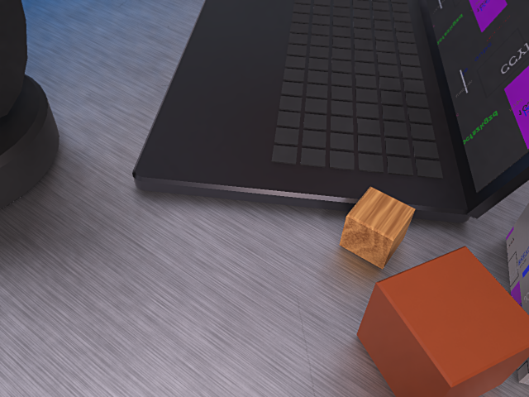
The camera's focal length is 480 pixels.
Relative to the camera, the cube at 376,227 sits at a depth of 0.262 metres.
The estimated distance from the block at 445,329 to the spot at pixel 431,143 is 0.170 metres.
From the lens, the block at 445,329 is about 0.197 metres away.
In the depth comparison of the spot at pixel 520,223 and the spot at pixel 285,4, the closer one is the spot at pixel 520,223.
Of the two, the spot at pixel 431,143 and the spot at pixel 456,266, the one nearest the camera is the spot at pixel 456,266.
The laptop at 348,105 sits 0.361 metres from the camera.
The image puts the spot at pixel 505,252 at a depth of 0.289 metres.
Taking depth into account, the laptop at 348,105 and the spot at pixel 520,223 are 0.145 metres apart.
